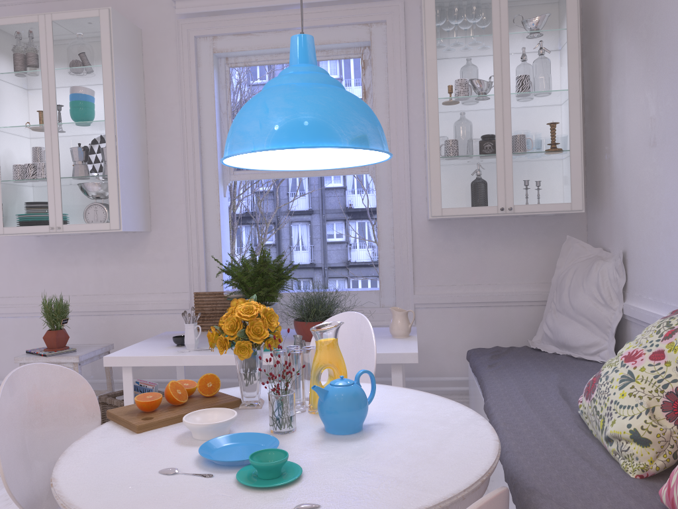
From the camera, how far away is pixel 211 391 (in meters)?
1.90

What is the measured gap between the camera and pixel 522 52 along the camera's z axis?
10.3 ft

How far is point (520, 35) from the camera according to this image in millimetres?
3146

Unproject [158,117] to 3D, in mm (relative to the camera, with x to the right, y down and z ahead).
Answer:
(-1174, -889, 3820)

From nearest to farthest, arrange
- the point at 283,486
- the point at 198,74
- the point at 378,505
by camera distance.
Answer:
the point at 378,505
the point at 283,486
the point at 198,74

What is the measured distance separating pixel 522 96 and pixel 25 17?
2.92 m

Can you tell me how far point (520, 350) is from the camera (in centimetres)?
326

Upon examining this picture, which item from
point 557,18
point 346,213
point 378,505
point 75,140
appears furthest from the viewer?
point 346,213

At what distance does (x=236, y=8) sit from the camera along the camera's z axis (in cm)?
365

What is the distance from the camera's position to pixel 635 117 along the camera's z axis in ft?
8.89

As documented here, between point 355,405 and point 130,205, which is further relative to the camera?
point 130,205

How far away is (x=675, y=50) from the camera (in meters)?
2.29

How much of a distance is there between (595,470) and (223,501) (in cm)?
104

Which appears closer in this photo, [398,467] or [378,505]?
[378,505]

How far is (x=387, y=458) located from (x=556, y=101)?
7.93ft

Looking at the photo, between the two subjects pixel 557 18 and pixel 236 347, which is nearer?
pixel 236 347

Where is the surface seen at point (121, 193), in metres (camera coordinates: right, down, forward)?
(-1.29, -0.36, 3.48)

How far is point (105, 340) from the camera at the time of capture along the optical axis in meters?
3.92

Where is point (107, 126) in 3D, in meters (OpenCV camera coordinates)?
(-1.36, -0.75, 3.45)

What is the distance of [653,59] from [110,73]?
2.85m

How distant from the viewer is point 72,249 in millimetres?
3926

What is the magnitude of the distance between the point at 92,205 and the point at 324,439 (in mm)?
2529

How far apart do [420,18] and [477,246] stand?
1.44 m
